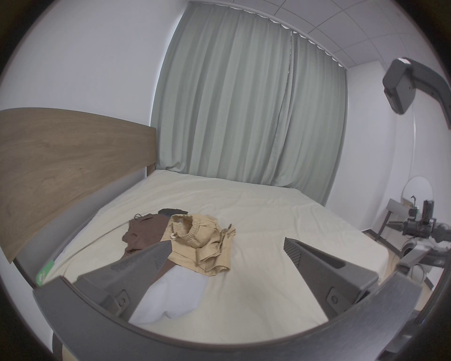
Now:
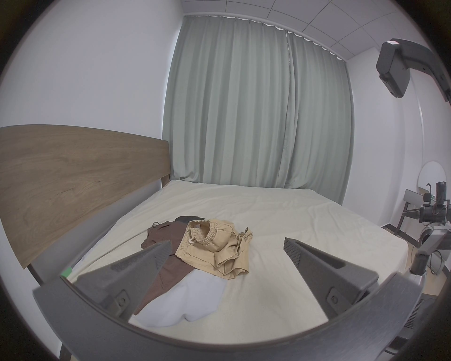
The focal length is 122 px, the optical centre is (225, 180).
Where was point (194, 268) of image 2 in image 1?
[175, 264]
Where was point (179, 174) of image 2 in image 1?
[165, 164]
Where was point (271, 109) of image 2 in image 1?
[264, 106]
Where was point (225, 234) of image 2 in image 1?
[208, 230]
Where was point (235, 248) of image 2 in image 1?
[218, 245]
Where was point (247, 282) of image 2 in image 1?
[228, 279]
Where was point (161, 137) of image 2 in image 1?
[149, 123]
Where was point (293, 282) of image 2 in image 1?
[273, 281]
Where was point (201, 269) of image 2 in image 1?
[183, 265]
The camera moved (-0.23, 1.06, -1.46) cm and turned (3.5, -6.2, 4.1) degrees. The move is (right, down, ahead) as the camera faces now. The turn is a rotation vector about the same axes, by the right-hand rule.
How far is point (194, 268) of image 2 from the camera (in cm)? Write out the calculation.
In image 1: (175, 264)
Lens distortion: too large to triangulate
Estimated depth ≈ 32.8 cm
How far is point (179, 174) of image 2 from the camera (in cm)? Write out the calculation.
In image 1: (165, 164)
Lens distortion: small
Corrected for the turn = (165, 164) rotated by (-3.5, 6.2, -4.1) degrees = (180, 176)
Shift in y = 176 − 174 = 2 px, too small to triangulate
Estimated depth ≈ 138.1 cm
